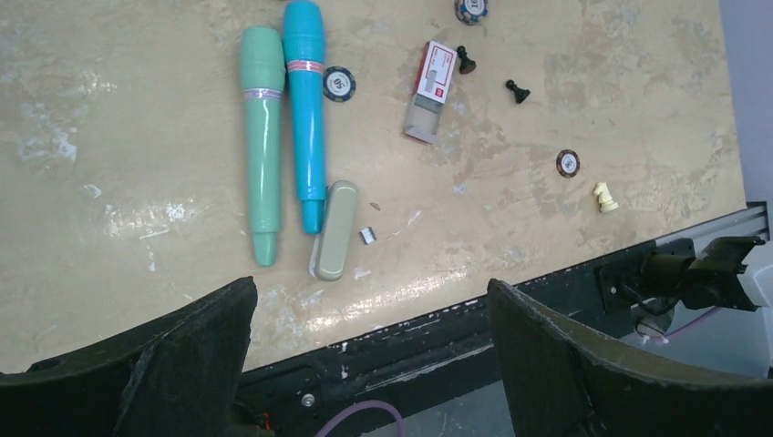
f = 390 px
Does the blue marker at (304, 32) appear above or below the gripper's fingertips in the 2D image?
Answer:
above
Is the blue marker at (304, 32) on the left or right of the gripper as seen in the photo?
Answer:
left
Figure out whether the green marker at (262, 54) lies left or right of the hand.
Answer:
left
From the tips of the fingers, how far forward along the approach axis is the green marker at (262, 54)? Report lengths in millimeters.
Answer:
288
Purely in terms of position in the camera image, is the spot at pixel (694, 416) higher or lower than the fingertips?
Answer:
lower
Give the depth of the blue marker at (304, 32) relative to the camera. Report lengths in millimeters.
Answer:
386
